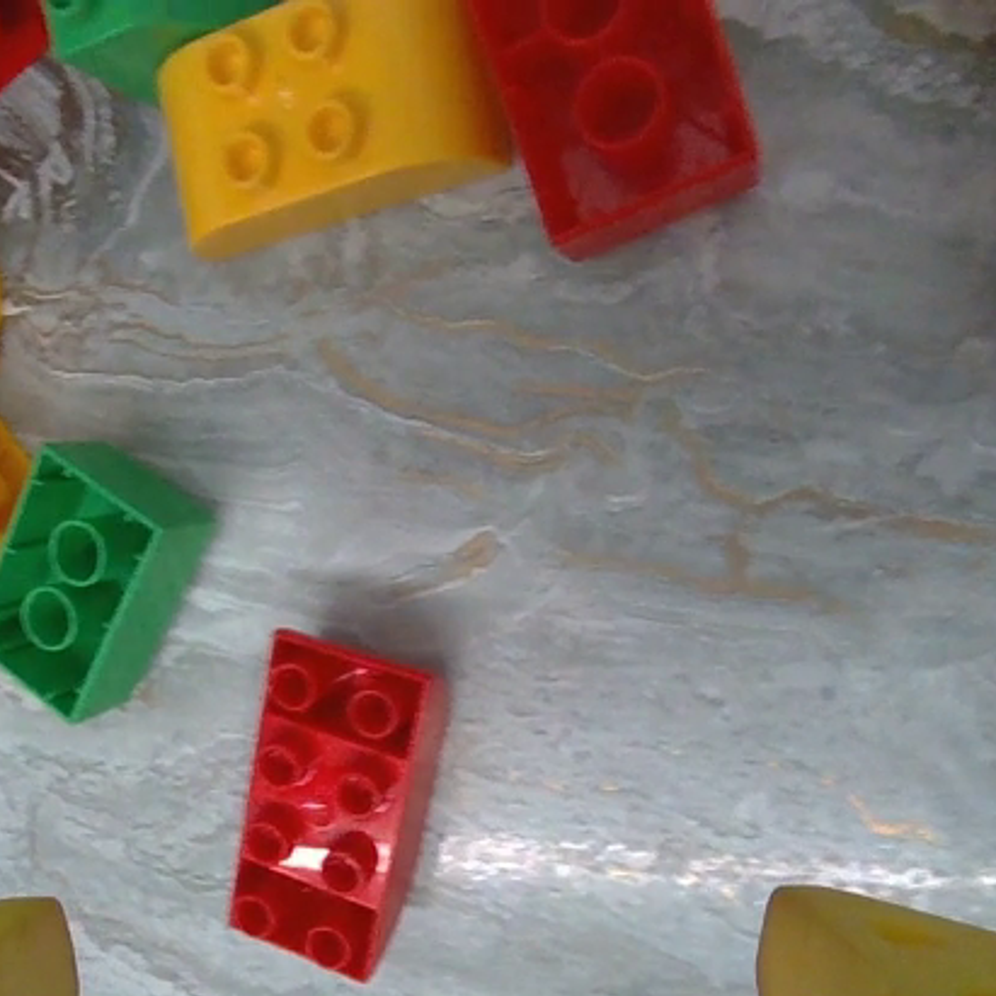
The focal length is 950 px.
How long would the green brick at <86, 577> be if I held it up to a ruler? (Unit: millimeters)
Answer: about 52 mm
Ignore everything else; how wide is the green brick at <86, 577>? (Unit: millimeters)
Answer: about 37 mm
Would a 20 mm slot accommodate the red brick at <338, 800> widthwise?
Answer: nope
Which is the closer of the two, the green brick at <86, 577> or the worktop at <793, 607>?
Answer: the worktop
